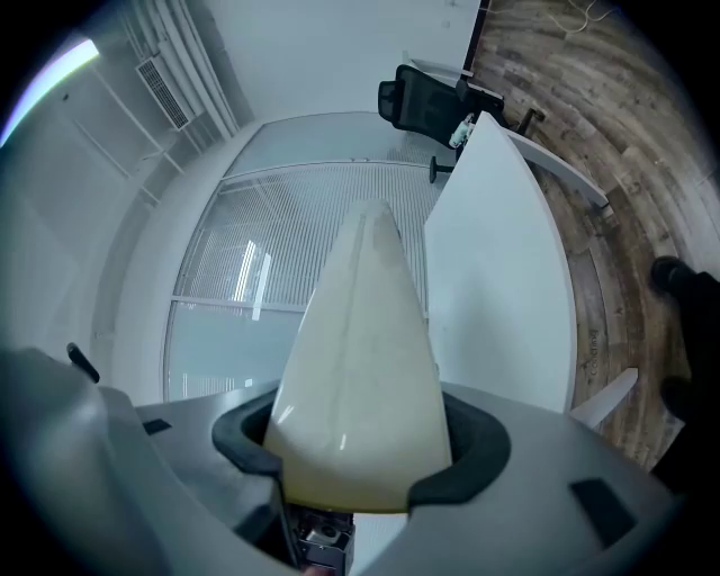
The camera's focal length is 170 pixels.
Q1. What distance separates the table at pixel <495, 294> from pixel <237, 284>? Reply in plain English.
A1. 112.3 cm

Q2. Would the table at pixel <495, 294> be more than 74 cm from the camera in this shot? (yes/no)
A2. no

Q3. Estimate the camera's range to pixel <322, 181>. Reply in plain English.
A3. That's 100.7 cm.

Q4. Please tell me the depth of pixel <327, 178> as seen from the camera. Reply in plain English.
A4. It's about 101.3 cm away.

